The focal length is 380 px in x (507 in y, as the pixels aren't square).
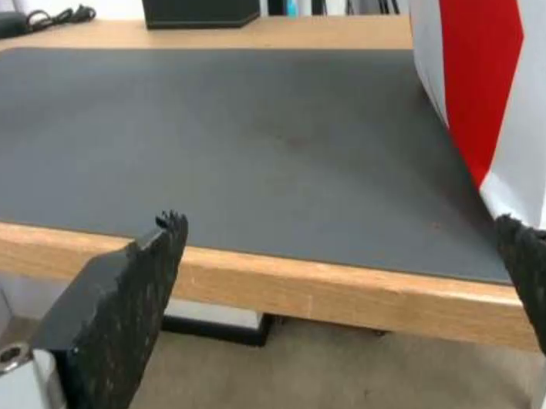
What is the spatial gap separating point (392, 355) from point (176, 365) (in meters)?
0.693

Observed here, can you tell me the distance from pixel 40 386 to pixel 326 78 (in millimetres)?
457

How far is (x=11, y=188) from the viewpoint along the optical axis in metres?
0.342

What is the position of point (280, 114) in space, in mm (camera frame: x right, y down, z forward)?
(9, -73, 412)

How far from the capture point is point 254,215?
0.882 feet

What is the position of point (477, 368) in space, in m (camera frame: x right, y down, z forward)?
(0.637, 0.384, 1.093)

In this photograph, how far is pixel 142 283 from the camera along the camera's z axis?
0.109m

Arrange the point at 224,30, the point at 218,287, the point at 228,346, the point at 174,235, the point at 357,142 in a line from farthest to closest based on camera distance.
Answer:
the point at 228,346 → the point at 224,30 → the point at 357,142 → the point at 218,287 → the point at 174,235

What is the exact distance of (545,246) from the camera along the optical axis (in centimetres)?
9.6

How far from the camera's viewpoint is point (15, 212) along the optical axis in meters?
0.312

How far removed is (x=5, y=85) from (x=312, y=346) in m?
0.944

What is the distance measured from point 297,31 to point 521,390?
1.003 meters

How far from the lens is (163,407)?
112.3 centimetres

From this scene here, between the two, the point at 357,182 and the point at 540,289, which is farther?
the point at 357,182

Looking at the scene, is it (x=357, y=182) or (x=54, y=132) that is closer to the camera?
(x=357, y=182)

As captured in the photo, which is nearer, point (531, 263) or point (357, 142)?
point (531, 263)

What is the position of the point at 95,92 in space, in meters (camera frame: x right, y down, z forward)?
(-0.231, -0.110, 0.523)

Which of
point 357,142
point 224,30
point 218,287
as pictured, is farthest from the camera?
point 224,30

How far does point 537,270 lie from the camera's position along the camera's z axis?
0.324 feet

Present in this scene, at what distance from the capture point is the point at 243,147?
36.0cm

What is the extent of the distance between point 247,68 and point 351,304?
396mm

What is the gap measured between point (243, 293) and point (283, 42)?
478mm

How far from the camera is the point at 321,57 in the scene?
564 mm
